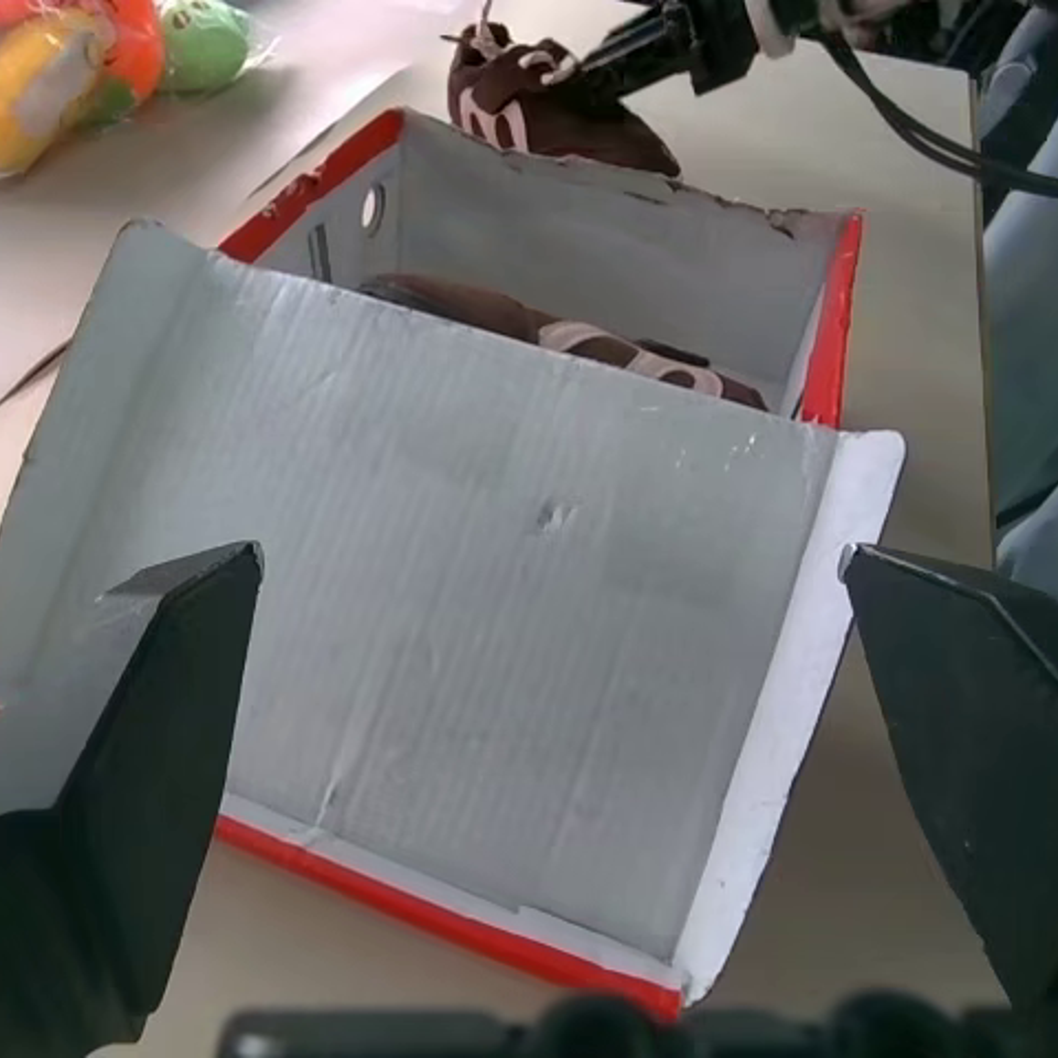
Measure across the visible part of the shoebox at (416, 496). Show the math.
Real size ≈ 21.3 cm
Endpoints: (62, 371), (841, 648)
Apparent size = √((841 - 62)² + (648 - 371)²) = 827 px
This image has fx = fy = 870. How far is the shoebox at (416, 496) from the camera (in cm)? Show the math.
Depth = focal length · real size / apparent size = 870 · 21.3 / 827 = 22.4 cm
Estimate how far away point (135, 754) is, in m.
0.069
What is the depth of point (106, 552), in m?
0.241
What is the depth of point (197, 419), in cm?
24.6
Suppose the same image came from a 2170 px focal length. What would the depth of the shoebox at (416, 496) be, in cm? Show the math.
Depth = focal length · real size / apparent size = 2170 · 21.3 / 827 = 55.9 cm
